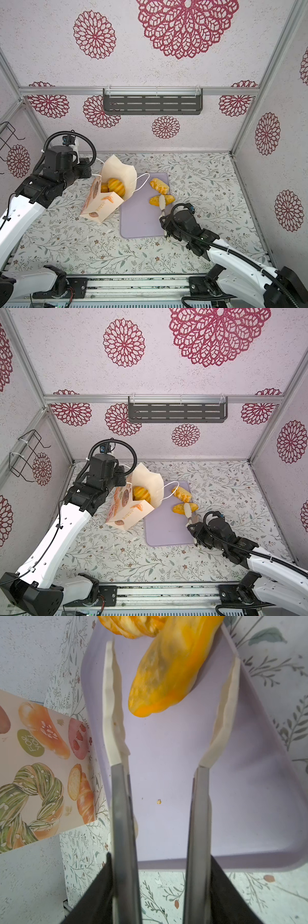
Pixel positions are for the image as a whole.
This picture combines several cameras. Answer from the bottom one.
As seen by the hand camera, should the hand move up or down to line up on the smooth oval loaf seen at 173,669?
up
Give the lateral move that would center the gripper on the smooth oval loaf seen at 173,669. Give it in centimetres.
1.1 to the right
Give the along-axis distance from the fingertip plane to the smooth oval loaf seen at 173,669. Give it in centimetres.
10.0
